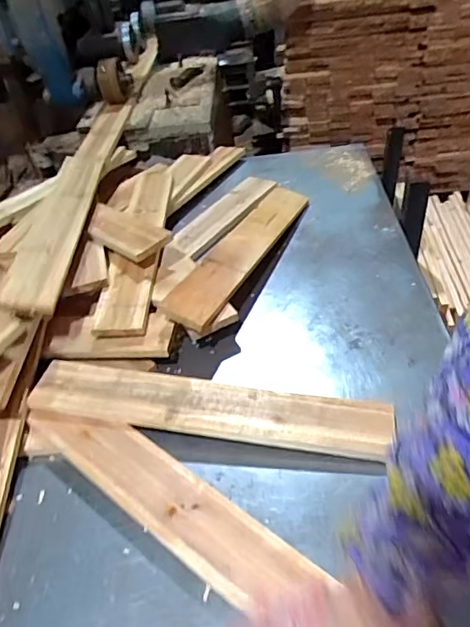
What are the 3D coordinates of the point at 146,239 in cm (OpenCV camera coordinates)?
(-15.1, -12.7, 81.9)

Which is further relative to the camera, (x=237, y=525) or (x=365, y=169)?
(x=365, y=169)

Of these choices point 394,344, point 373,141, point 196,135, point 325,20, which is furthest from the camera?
point 373,141

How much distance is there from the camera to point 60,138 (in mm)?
1294

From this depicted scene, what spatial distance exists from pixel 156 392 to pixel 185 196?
0.570 meters

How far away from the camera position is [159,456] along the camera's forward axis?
1.942 ft

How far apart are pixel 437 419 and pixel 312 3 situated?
1753mm

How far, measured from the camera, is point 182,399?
64.1cm

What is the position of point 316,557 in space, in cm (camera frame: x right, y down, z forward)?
(8.5, 25.5, 50.1)

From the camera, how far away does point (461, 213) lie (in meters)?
1.250

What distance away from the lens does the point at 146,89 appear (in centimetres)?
141.5

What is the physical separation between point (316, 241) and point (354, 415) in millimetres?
431

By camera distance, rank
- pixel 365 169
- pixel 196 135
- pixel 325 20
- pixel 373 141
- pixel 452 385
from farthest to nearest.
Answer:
pixel 373 141
pixel 325 20
pixel 196 135
pixel 365 169
pixel 452 385

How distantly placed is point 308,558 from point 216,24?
1771 mm

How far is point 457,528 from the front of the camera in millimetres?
350

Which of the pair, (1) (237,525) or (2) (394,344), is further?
(2) (394,344)

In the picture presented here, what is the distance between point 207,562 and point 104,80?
4.005ft

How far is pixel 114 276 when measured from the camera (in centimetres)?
80.3

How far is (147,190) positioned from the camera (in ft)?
3.333

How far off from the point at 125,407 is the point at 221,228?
1.603 feet

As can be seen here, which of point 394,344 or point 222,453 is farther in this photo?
point 394,344

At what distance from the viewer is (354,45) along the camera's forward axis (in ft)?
5.539

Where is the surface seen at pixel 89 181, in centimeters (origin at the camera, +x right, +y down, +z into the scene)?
(-31.1, -28.1, 102.5)
